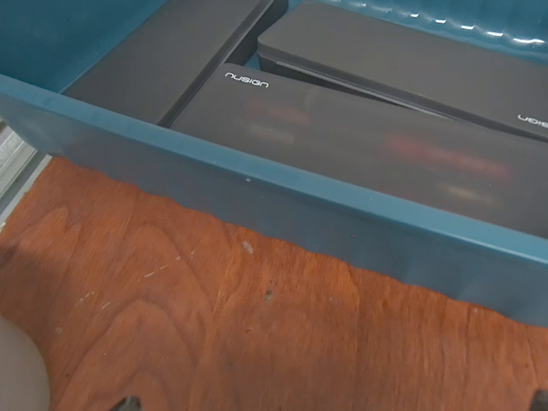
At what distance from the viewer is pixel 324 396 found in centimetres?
16.2

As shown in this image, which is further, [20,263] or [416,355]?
[20,263]

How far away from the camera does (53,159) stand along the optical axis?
0.256 metres

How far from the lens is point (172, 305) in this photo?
192 mm

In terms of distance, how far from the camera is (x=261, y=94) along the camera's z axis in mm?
217

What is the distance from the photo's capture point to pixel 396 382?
6.30 inches

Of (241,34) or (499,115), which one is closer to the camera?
(499,115)

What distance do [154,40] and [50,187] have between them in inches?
4.09

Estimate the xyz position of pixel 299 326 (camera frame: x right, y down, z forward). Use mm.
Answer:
(13, 52, 180)

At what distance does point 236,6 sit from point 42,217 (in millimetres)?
173

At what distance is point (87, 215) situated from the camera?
22.8 centimetres

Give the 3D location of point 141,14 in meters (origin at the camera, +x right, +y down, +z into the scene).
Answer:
(-0.097, -0.136, 0.309)

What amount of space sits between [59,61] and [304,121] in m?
0.170

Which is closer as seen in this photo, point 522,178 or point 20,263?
point 522,178

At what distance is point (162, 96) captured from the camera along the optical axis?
8.94 inches

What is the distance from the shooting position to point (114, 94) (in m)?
0.233

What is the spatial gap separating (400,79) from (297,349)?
5.84 inches
